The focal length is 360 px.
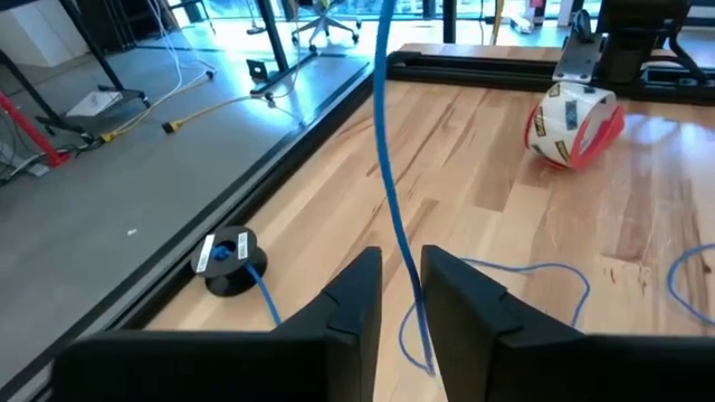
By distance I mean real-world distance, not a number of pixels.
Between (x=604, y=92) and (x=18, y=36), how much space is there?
491.6 centimetres

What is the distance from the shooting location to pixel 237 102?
275.6 cm

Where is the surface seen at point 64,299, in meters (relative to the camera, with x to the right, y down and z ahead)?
(-1.265, 0.408, 1.525)

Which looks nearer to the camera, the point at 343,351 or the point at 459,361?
the point at 343,351

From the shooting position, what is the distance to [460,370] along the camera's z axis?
70 millimetres

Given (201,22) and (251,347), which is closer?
(251,347)

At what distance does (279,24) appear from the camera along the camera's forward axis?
3344mm

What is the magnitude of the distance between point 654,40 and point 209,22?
4.670 metres

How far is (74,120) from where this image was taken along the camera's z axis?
107.78 inches

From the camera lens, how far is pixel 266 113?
99.78 inches

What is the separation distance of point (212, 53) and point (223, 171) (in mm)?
2267

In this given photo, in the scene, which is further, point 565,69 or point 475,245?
point 565,69

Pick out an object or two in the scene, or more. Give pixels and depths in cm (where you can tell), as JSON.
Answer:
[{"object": "cord", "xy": [385, 168]}, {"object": "small black round puck", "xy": [229, 262], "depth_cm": 35.0}]

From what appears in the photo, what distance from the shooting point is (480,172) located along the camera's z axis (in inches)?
17.27

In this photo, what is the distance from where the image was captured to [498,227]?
37.3 cm

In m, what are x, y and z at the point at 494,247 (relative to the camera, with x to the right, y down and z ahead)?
(0.131, 0.042, 0.354)

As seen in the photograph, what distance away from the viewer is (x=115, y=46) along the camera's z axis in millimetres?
3839

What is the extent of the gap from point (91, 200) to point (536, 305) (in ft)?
8.100
